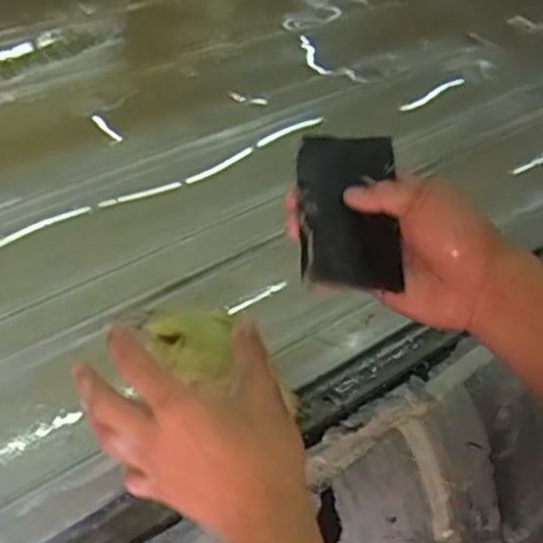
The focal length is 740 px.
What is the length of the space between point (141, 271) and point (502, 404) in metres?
0.341

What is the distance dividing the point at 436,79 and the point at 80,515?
0.800m

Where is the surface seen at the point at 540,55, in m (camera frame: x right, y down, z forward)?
(0.452, -0.362, 1.220)

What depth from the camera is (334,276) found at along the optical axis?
1.598 feet

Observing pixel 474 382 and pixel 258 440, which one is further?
pixel 474 382

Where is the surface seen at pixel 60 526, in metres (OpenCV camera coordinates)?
(-0.146, 0.178, 0.519)

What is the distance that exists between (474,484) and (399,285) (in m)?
0.237

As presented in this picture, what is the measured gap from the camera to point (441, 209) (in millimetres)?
471

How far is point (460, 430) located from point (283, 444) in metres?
0.259

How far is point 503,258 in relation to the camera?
46.5 cm

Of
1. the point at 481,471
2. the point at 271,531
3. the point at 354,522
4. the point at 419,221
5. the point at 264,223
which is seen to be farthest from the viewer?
the point at 264,223

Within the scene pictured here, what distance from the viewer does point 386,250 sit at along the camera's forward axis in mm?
501

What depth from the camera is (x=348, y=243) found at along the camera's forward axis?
49.8 centimetres

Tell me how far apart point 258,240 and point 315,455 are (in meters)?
0.219

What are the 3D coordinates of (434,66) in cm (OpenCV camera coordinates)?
(23.1, -28.9, 103.3)

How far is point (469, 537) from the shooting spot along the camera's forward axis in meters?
0.635

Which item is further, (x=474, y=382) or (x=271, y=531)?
(x=474, y=382)

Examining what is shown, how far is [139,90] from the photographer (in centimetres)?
95.3

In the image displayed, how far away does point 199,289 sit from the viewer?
672 millimetres

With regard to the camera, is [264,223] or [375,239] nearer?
[375,239]

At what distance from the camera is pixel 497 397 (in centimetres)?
63.9

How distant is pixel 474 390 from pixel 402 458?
96 millimetres

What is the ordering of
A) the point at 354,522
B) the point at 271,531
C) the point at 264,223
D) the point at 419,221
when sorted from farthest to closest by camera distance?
the point at 264,223, the point at 354,522, the point at 419,221, the point at 271,531
